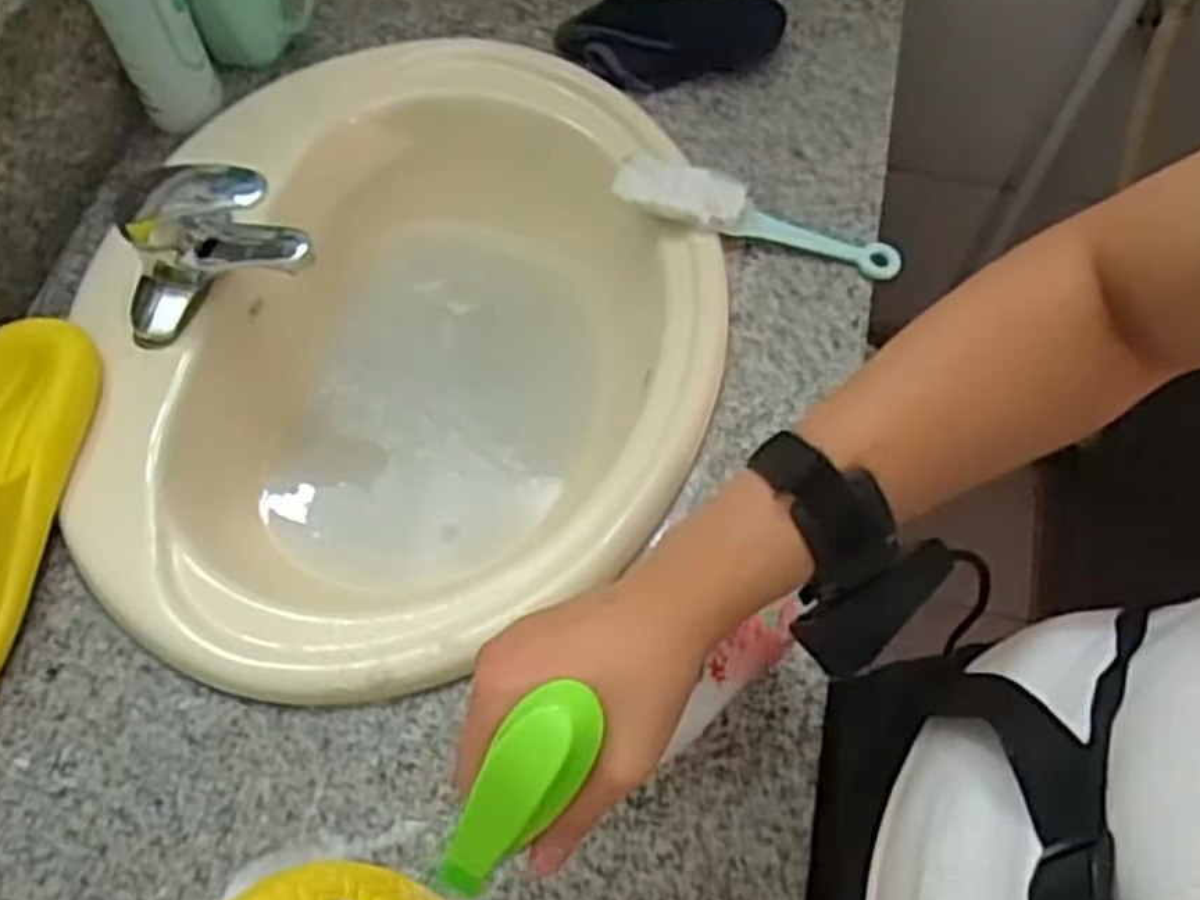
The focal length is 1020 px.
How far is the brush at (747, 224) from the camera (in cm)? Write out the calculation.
Edges: (617, 173), (901, 261)
Physical size parallel to the image plane ≈ 21.0 cm
Size in the image = √((901 - 617)² + (261 - 173)²) = 297 px
Depth = focal length × physical size / size in the image = 1020 × 21.0 / 297 = 72.1 cm
